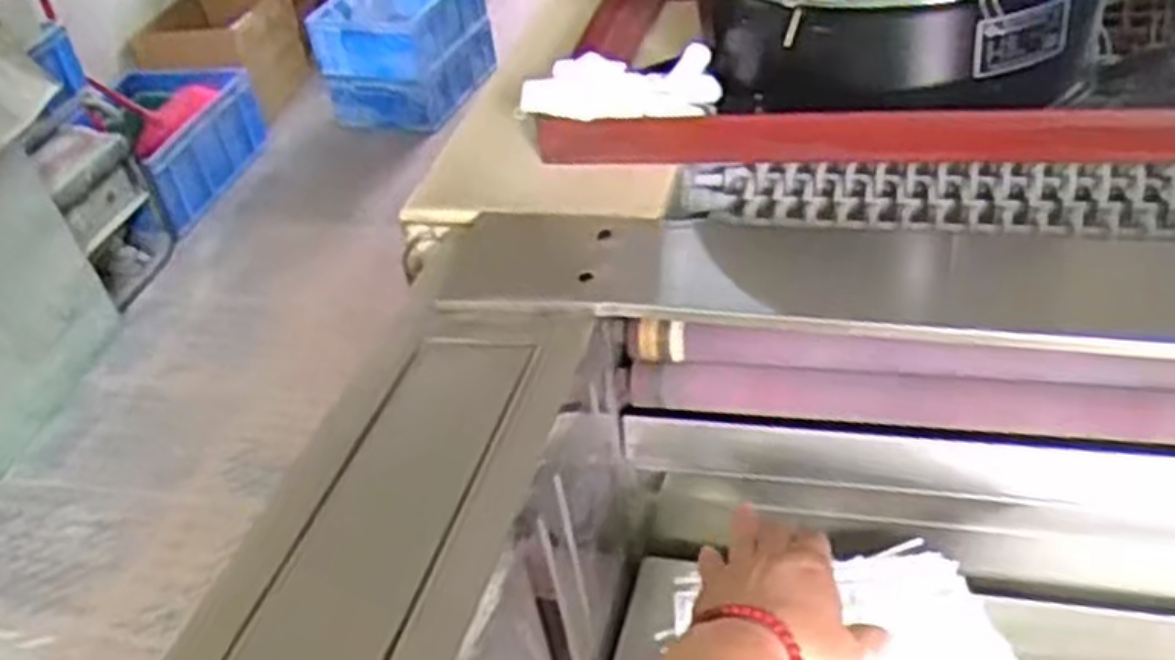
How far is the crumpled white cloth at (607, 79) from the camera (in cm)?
80.6
